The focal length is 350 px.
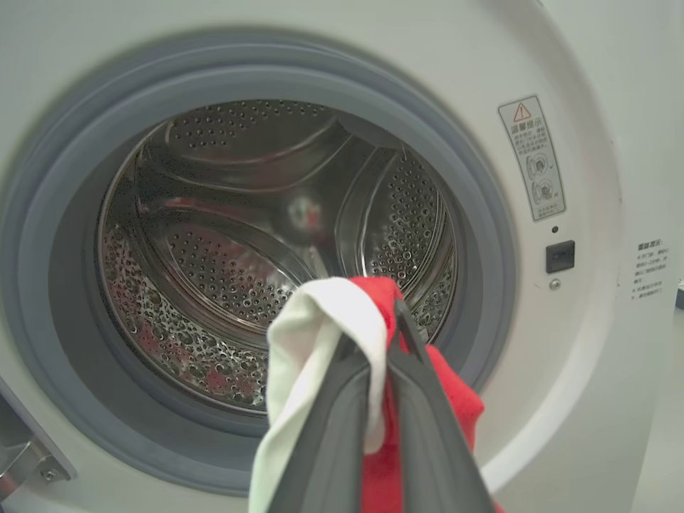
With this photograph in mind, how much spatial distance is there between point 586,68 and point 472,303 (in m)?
0.154

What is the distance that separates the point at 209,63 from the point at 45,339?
191mm

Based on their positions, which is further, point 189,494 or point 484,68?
point 189,494

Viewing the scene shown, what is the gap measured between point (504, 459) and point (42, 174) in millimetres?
363

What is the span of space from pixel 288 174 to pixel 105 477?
1.288 feet

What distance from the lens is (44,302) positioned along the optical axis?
0.224 m

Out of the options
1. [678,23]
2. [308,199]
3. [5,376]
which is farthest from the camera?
[308,199]

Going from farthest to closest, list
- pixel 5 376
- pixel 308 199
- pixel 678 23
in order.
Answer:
1. pixel 308 199
2. pixel 5 376
3. pixel 678 23

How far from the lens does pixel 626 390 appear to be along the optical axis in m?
0.242

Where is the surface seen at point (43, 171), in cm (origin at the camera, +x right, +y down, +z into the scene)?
(-15.6, -4.5, 20.1)

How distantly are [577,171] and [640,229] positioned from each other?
2.24 inches

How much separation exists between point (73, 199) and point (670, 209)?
0.355m

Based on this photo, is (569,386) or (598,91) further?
(569,386)

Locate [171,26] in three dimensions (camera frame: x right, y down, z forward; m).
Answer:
(-0.076, -0.103, 0.168)

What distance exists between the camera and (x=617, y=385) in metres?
0.238

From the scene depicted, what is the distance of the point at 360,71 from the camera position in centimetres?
18.0

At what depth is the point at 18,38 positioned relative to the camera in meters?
0.164

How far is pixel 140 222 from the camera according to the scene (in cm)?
55.2

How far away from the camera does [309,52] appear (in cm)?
17.6

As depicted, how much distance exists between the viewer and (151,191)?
0.539m

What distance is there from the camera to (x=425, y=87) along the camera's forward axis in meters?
0.184

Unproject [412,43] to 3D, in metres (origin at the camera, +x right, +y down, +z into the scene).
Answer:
(0.035, -0.107, 0.175)

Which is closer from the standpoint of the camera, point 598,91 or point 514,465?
point 598,91
